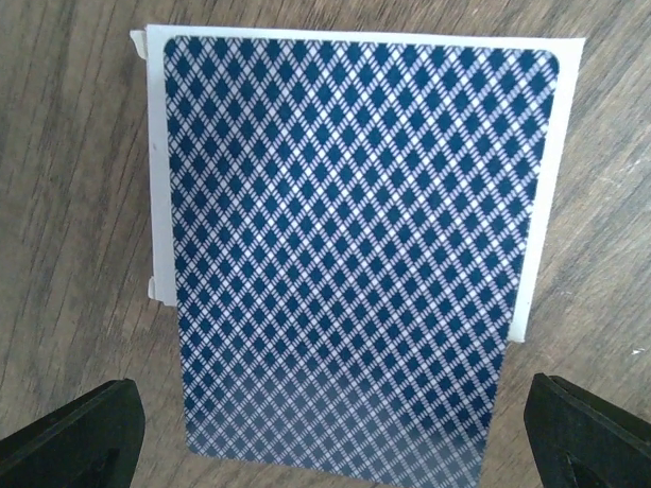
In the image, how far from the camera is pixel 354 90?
65mm

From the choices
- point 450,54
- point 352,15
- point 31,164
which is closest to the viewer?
point 450,54

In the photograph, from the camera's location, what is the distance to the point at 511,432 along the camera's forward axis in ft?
0.400

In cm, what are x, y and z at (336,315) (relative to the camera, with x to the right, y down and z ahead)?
(0.2, 1.3, 7.7)

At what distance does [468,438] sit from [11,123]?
0.142m

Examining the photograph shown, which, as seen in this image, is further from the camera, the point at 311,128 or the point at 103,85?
the point at 103,85

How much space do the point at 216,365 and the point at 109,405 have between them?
0.022m

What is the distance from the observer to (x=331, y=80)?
65 mm

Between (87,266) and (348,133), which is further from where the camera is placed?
(87,266)

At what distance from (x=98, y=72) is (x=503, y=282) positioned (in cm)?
11.2

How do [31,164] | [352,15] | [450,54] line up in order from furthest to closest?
1. [31,164]
2. [352,15]
3. [450,54]

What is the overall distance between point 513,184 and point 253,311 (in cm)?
5.1

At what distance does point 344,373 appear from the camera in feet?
0.263

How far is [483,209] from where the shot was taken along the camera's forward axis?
0.068 meters

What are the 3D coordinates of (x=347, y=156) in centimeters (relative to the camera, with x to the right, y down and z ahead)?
(0.4, -1.4, 6.8)

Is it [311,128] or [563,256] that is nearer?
[311,128]

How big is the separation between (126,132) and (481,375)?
0.106 meters

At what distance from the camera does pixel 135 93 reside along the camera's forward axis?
11.1 centimetres

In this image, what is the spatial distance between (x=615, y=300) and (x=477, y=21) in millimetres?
79

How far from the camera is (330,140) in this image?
68 mm

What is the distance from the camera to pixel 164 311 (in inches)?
4.98

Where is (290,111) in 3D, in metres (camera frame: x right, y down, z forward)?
(-0.006, -0.021, 0.068)

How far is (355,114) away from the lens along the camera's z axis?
6.6 cm
